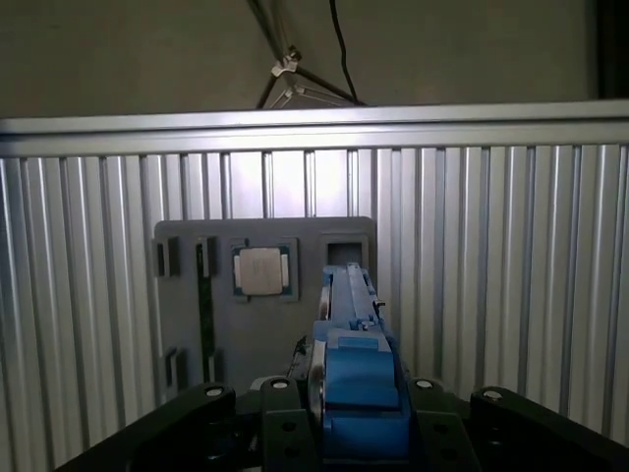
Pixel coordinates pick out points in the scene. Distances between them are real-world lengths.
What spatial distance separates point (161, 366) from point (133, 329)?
0.05 meters

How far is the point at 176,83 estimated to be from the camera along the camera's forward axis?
1.14 metres

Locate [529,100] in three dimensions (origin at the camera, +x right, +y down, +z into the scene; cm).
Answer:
(60.3, -39.4, 108.0)

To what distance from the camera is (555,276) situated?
35.5 cm

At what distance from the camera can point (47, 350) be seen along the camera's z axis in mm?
384

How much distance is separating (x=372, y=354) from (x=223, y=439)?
47mm

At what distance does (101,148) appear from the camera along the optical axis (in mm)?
368

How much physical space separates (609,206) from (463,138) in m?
0.15

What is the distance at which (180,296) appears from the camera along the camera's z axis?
1.201ft

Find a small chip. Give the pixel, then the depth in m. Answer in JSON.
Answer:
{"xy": [261, 270], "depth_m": 0.348}

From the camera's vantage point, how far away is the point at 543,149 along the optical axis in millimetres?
350

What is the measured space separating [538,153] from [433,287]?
0.15 metres

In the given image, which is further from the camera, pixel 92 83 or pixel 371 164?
pixel 92 83

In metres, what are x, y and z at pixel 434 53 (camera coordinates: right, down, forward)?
(0.340, -0.529, 1.088)

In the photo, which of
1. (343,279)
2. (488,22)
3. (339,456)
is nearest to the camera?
(339,456)

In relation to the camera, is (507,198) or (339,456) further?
(507,198)

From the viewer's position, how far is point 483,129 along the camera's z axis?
1.156ft

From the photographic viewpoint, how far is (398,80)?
1.10 m
